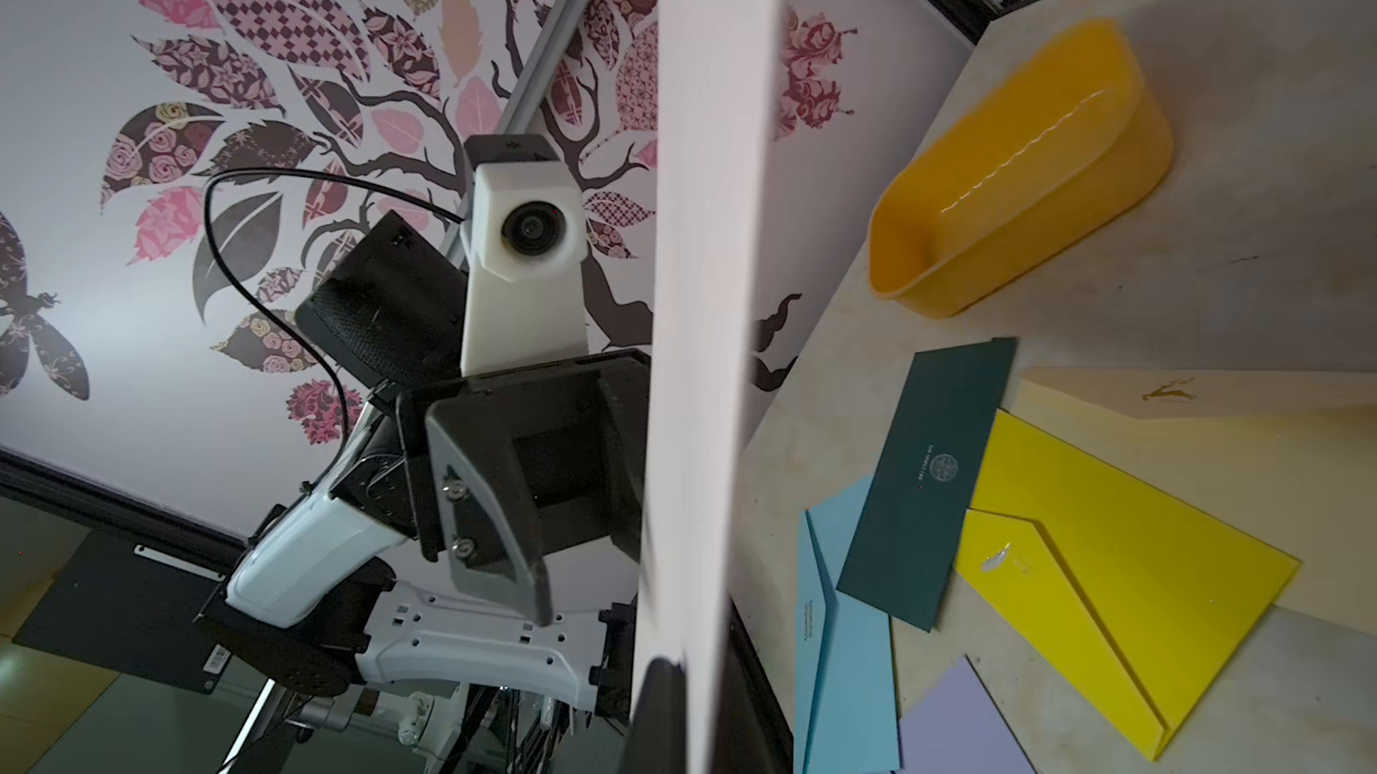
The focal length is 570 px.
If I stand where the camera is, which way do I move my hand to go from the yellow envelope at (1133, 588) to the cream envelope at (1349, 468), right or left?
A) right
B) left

A

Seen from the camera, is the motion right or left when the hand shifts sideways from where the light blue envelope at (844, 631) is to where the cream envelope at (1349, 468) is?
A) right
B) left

A

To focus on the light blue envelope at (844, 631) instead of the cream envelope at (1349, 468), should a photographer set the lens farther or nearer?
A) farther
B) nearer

A

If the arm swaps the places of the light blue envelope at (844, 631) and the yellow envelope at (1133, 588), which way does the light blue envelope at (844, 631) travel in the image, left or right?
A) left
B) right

B

